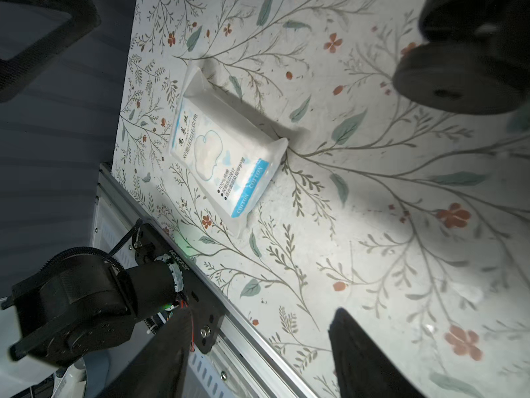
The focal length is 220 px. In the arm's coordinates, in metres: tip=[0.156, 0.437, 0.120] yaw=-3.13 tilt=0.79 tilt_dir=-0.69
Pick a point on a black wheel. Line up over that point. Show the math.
Black wheel: at (449, 76)
Spot straight below the gripper: (341, 260)
Offset right in the image ≈ 0.065 m
Offset up in the image ≈ 0.099 m
Image right, in the arm's axes = (cos(yaw), sin(yaw)) = (cos(-3.13), sin(-3.13)) = (-1.000, -0.012)
Image up, in the arm's axes = (-sin(yaw), cos(yaw)) = (0.012, -1.000)
Move = offset right × image right + offset up × image up = 0.065 × (-1.000, -0.012) + 0.099 × (0.012, -1.000) = (-0.064, -0.100) m
New position = tip + move = (0.156, 0.437) + (-0.064, -0.100) = (0.092, 0.337) m
Length of the move = √((-0.064)² + (-0.100)²) = 0.119 m
Lined up already (within 0.02 m)? 0.119 ≥ 0.02, so no
